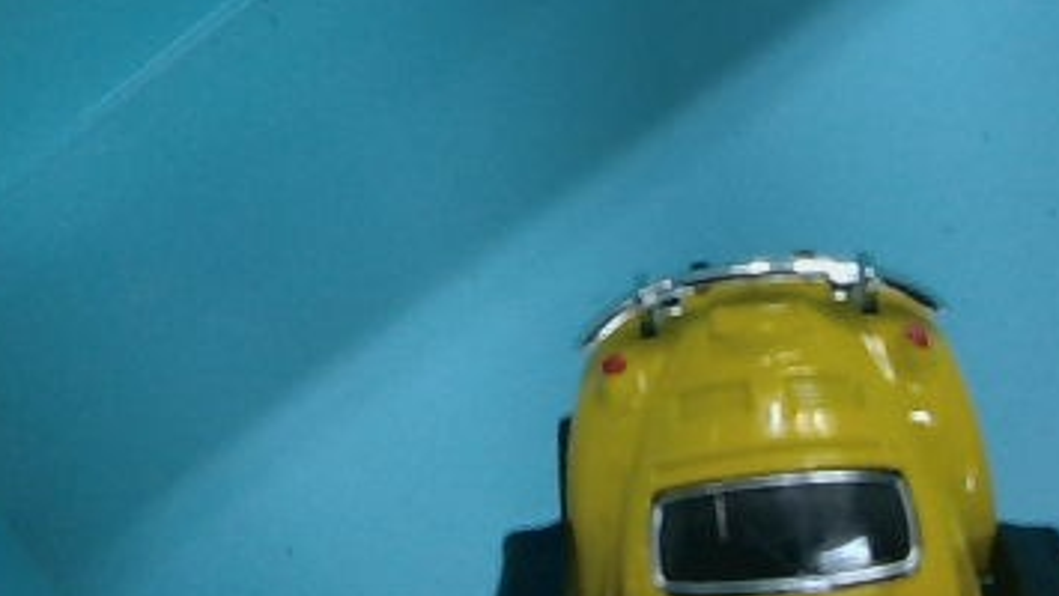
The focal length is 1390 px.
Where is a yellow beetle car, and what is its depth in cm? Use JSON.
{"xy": [777, 457], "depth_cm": 13.8}
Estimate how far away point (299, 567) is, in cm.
24.5
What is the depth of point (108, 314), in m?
0.244
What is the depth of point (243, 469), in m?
0.245
